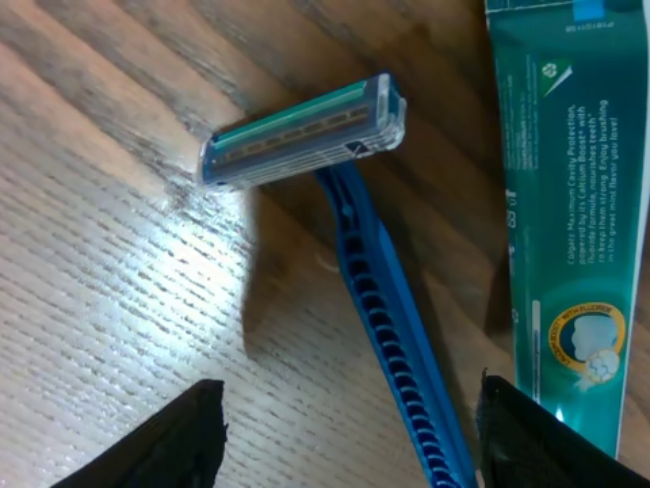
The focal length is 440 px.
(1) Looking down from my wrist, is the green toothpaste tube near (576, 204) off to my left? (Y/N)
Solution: N
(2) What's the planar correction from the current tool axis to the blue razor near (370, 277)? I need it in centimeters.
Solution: 0.7 cm right, then 2.5 cm up
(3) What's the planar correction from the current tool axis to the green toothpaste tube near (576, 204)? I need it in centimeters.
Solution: 4.5 cm right, then 4.3 cm up
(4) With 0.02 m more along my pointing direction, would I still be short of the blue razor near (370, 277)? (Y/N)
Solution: N
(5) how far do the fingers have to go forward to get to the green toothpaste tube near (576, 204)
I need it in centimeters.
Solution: 0.6 cm
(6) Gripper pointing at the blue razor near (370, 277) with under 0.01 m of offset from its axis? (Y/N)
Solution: N
